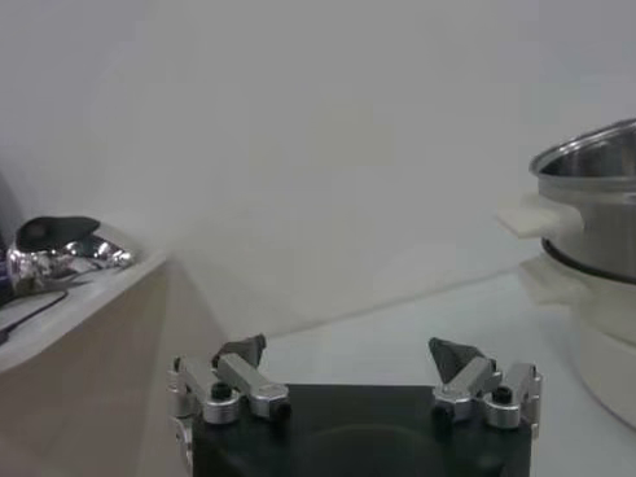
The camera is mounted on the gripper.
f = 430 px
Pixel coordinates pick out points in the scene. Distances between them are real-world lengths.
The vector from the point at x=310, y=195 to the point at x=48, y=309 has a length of 383 millimeters.
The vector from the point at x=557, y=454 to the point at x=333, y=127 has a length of 497 millimeters.
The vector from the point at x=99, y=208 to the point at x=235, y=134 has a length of 264 millimeters.
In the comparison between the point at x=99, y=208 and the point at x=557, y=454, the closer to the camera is the point at x=557, y=454.
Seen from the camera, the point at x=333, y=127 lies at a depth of 652 millimeters.
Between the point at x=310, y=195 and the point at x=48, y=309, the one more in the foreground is the point at x=48, y=309.
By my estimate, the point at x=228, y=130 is 667 millimeters from the camera.
